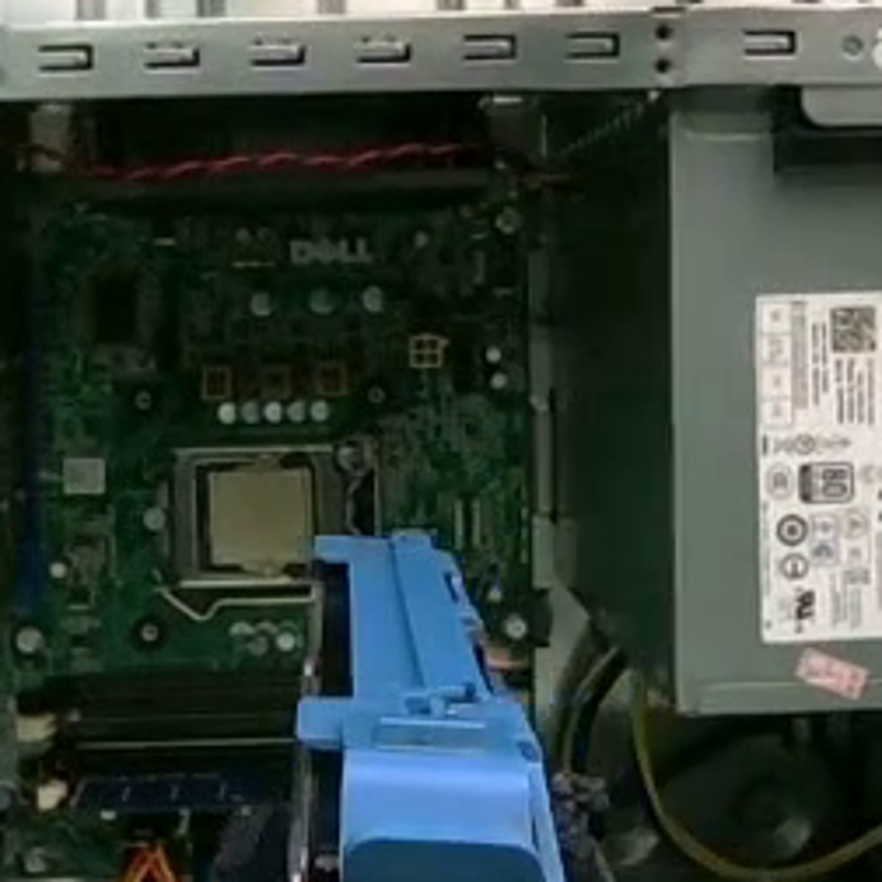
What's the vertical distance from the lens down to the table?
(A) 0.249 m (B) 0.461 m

B

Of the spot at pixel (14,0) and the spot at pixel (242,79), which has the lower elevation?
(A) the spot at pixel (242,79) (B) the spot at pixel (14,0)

B

